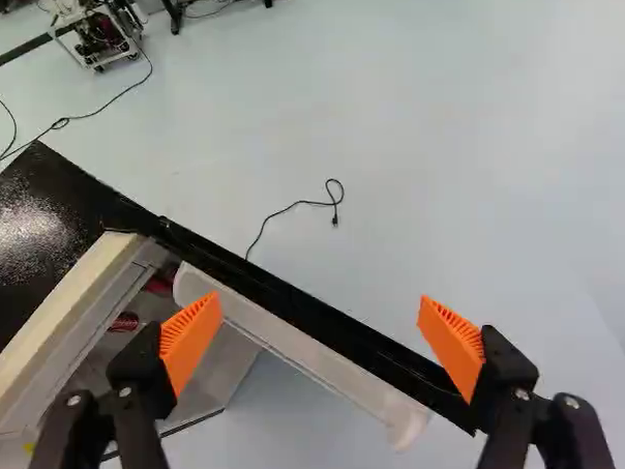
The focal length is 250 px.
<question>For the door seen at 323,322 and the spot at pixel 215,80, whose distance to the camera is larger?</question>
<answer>The spot at pixel 215,80</answer>
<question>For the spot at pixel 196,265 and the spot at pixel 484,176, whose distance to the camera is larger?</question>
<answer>The spot at pixel 484,176</answer>
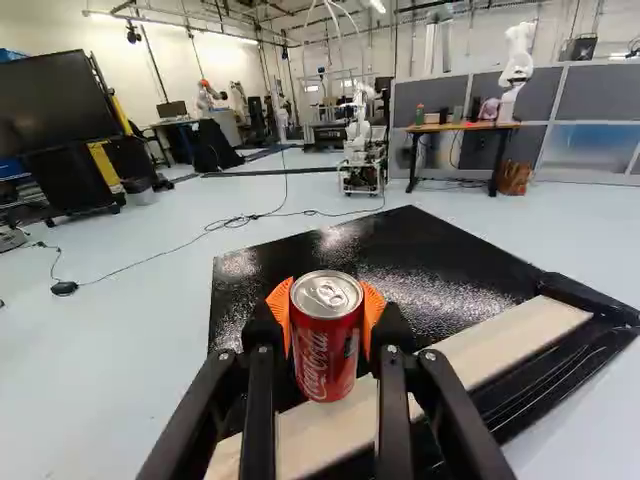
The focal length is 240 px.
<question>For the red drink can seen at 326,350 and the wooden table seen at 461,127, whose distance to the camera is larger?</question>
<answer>The wooden table</answer>
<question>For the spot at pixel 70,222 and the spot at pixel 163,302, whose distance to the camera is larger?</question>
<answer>The spot at pixel 70,222</answer>
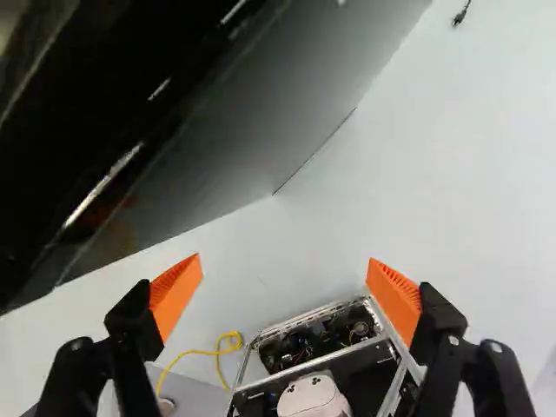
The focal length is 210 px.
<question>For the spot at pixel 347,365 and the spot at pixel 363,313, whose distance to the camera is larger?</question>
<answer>The spot at pixel 363,313</answer>
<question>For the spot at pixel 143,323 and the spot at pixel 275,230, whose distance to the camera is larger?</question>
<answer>The spot at pixel 275,230</answer>
